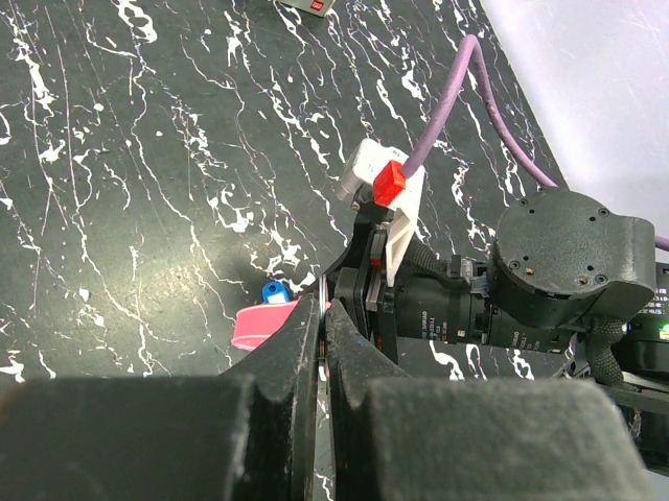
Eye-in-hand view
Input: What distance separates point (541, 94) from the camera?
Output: 66.3 cm or so.
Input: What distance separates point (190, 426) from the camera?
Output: 3.1 cm or so.
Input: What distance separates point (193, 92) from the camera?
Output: 37.4 cm or so.
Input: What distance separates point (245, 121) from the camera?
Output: 39.3 cm or so.
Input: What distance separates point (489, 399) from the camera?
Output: 3.3 cm or so.
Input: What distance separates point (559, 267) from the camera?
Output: 18.7 cm or so.
